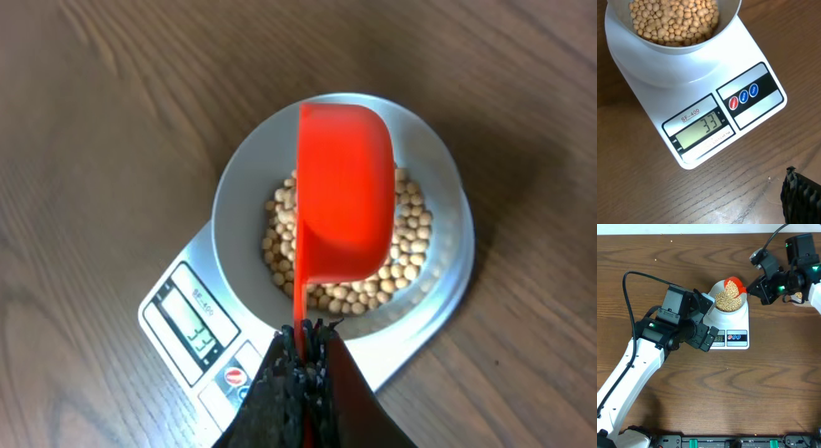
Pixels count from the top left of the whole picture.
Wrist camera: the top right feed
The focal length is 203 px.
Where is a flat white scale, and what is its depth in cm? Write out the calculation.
Location: (645, 106)
Edge pixels: (634, 94), (745, 27)
Size in pixels = √((745 − 634)² + (94 − 27)²) = 130 px
True size ≈ 15.1 cm
Distance from the camera = focal length × true size ÷ size in pixels = 203 × 15.1 ÷ 130 = 23.6 cm
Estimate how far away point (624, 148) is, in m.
0.235
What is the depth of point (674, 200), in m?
0.233
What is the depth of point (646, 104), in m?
0.220
